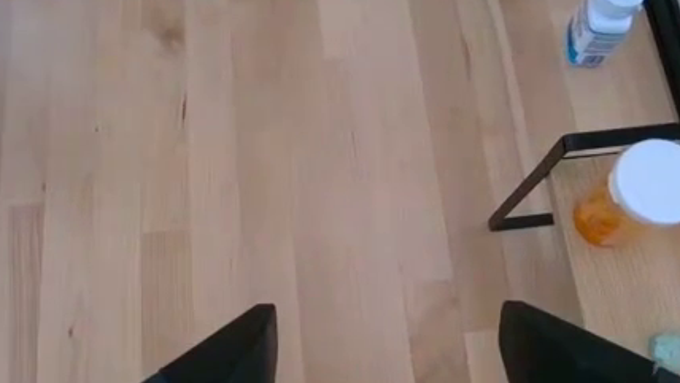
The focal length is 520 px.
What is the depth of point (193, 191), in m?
0.494
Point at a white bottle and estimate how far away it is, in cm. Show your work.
Location: (602, 19)
Endpoints: (581, 5), (626, 32)
Span in pixels = sqrt((626 - 581)^2 + (32 - 5)^2) = 52 px
Actual span: about 4.7 cm
Distance = focal length * actual span / span in pixels = 520 * 4.7 / 52 = 47.0 cm
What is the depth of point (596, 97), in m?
0.504
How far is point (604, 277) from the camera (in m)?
0.313
